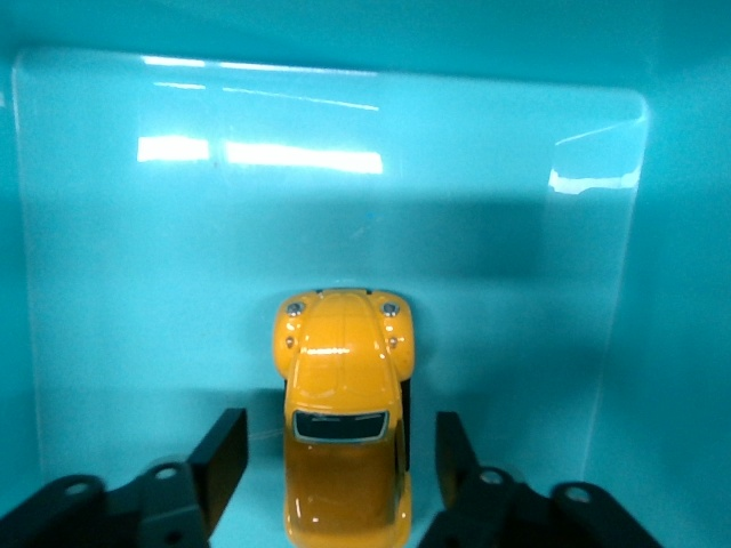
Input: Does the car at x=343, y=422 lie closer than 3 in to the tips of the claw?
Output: yes
